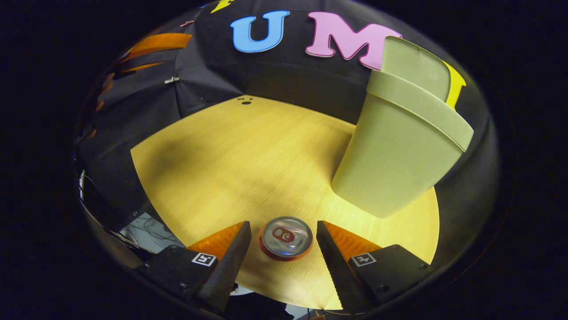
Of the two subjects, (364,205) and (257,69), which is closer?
(364,205)

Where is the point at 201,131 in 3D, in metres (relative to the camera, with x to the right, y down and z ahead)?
(-0.308, -0.137, 0.449)

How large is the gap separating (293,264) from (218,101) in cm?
97.0

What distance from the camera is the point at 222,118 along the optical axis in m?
0.54

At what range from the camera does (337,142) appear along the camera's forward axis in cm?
46.1

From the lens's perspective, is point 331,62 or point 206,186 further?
point 331,62

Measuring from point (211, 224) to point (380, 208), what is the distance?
0.34 m

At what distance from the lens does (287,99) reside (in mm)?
675

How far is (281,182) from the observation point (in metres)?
0.31

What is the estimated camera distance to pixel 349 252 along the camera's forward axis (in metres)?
0.08

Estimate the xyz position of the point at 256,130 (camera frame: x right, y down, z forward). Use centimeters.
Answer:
(-10.0, -13.7, 47.7)

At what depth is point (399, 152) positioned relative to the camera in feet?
0.52

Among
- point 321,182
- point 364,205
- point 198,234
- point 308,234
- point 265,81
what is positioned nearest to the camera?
point 308,234

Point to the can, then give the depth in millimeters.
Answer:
(285,237), 122 millimeters

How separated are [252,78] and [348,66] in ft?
1.64

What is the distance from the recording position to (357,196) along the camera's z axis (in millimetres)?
262

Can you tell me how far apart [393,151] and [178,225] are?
1.344ft

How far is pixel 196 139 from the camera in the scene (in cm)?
41.0
